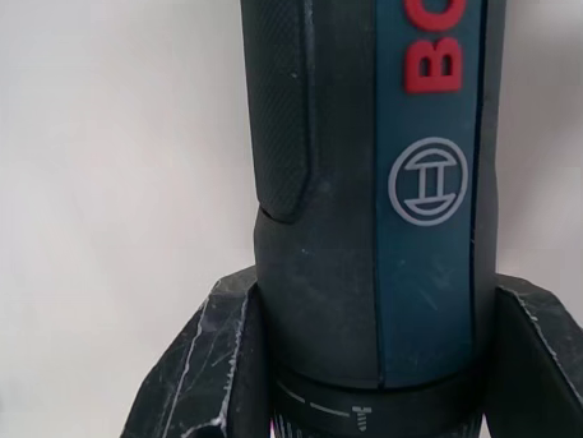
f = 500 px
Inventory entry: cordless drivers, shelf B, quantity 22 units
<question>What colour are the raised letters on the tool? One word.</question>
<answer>Red</answer>
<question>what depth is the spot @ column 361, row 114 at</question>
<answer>approx. 6.0 centimetres</answer>
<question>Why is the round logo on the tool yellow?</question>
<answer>It isn't yellow; it's light grey.</answer>
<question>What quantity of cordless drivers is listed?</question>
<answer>22 units</answer>
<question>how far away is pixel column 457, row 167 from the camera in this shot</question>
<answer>approx. 6.3 centimetres</answer>
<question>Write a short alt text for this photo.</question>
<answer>A dark and blue-green power tool held between two black gripper fingers against a pale background.</answer>
